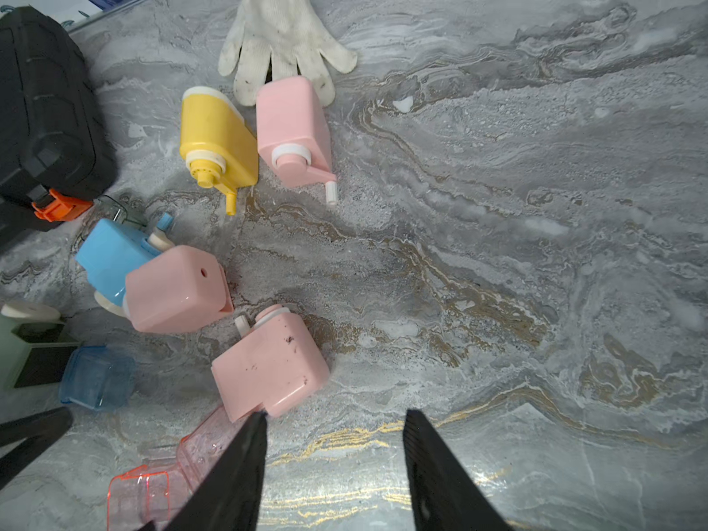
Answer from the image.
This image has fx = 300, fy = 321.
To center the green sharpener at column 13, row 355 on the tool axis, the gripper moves 32.8 cm to the left and 12.5 cm down.
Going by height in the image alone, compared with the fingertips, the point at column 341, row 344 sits higher.
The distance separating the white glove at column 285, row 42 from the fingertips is 38.8 cm.
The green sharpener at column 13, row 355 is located 38.6 cm from the end effector's fingertips.
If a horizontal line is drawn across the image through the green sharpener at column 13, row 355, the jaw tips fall below it.
